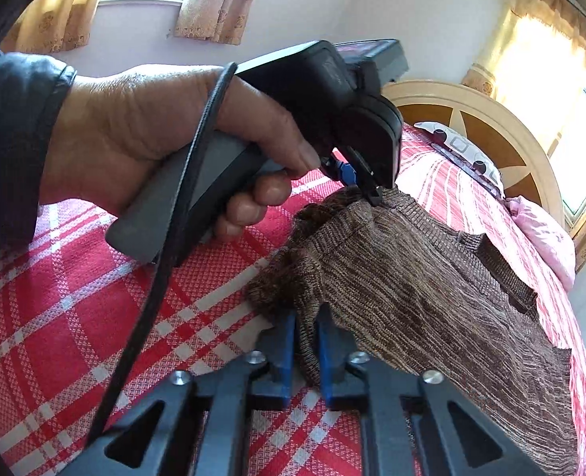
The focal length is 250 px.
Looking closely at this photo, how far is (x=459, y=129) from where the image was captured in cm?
122.4

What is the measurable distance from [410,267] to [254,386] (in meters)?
0.153

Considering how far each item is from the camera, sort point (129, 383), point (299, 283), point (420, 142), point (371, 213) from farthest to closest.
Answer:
point (420, 142) > point (371, 213) > point (299, 283) > point (129, 383)

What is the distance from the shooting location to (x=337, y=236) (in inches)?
6.66

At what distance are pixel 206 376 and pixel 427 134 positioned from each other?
1433 millimetres

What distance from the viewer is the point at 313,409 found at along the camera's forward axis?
90mm

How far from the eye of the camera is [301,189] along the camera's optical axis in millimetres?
227

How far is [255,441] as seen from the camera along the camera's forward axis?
7.2 centimetres

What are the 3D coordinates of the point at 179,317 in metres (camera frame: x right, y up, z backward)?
(-0.054, -0.037, -0.103)

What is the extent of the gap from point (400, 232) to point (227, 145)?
0.172 m

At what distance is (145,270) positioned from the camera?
0.115 m

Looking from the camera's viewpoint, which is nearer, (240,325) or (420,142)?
(240,325)

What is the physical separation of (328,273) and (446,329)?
0.098 metres

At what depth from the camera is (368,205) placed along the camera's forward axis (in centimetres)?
20.3

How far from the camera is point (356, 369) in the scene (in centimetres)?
7.1

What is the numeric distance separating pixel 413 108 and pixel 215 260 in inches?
69.53

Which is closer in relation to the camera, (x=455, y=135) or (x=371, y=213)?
(x=371, y=213)

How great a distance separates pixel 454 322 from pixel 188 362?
7.03 inches

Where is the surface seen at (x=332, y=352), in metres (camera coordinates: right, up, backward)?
(0.014, -0.042, -0.082)

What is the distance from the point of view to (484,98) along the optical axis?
101.6 cm

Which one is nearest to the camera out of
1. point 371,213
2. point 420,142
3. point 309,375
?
point 309,375

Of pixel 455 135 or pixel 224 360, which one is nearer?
pixel 224 360

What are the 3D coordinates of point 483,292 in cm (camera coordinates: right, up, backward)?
(19.8, -5.5, -19.3)
